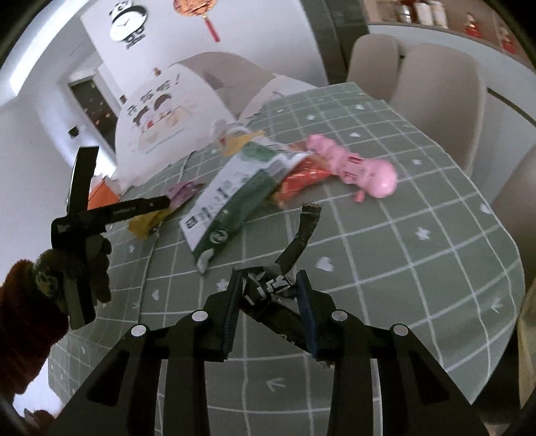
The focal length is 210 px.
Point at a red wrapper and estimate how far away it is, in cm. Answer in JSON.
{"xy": [310, 171], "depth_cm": 21.2}
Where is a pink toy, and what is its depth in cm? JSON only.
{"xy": [377, 179], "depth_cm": 17.2}
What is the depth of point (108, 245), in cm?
19.1
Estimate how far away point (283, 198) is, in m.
0.218
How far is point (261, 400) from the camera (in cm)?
11.7
